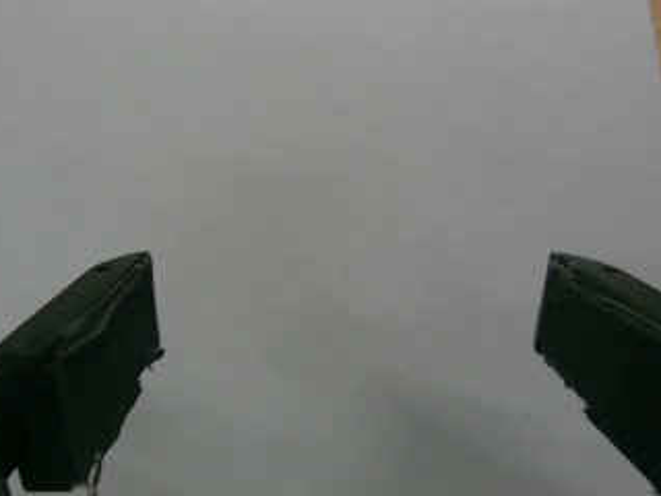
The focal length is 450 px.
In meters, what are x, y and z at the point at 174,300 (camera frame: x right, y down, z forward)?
(-0.047, 0.016, 0.133)

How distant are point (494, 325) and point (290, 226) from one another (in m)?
0.07

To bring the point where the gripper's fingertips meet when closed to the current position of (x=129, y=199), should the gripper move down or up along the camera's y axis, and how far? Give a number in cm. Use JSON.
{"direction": "up", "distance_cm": 2.3}

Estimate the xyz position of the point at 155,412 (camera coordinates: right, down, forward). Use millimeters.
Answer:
(-46, 43, 116)

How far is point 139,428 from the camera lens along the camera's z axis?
11.4 cm

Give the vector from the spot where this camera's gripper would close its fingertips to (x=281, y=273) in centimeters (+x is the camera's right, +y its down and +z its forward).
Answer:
(-1.8, 0.2, 2.8)

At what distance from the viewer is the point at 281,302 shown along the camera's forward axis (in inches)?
5.33

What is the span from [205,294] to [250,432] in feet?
0.14

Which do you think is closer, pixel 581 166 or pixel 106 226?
pixel 106 226

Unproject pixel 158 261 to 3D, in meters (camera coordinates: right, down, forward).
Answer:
(-0.055, 0.004, 0.140)

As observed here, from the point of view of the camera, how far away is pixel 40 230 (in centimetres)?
14.2

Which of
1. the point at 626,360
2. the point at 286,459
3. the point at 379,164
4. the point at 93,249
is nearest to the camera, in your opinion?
the point at 626,360

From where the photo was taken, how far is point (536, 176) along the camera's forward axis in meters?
0.17

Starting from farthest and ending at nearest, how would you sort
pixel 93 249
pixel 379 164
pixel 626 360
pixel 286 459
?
pixel 379 164
pixel 93 249
pixel 286 459
pixel 626 360

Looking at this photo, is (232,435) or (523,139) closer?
(232,435)

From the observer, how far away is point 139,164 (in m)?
0.16

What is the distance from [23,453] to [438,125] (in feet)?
0.54

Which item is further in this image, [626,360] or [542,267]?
[542,267]

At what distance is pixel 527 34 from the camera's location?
0.694 feet

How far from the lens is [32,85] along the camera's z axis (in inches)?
6.98

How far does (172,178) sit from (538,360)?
0.13 metres

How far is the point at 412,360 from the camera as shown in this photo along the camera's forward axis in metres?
0.13

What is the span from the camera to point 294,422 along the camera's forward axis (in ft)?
0.39

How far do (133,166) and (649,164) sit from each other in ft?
0.62

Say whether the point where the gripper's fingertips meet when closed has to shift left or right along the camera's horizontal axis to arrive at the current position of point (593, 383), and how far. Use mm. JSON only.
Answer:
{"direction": "right", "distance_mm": 43}

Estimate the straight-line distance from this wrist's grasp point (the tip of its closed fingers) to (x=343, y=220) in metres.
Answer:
0.04
